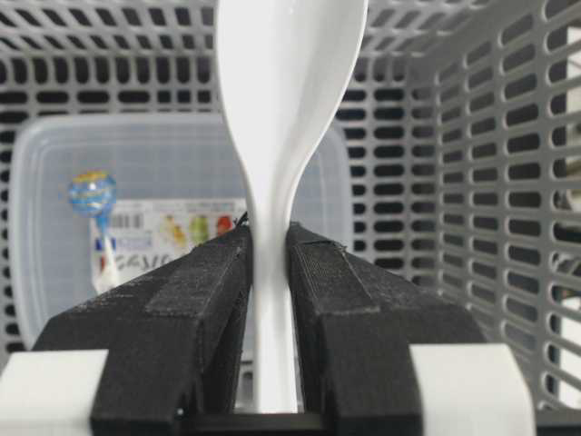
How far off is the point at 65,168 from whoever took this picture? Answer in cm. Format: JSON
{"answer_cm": 35.6}
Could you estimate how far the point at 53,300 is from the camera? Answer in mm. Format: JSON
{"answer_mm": 360}
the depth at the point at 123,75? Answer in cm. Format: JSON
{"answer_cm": 43.4}
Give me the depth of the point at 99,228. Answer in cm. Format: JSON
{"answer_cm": 35.1}
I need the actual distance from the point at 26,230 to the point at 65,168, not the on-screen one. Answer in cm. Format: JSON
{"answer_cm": 4.5}
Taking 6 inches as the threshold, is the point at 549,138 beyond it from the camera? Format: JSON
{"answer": true}
